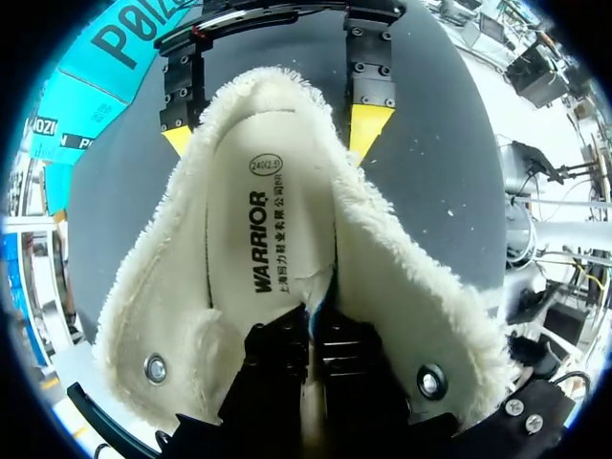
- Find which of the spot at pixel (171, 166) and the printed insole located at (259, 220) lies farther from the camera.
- the spot at pixel (171, 166)
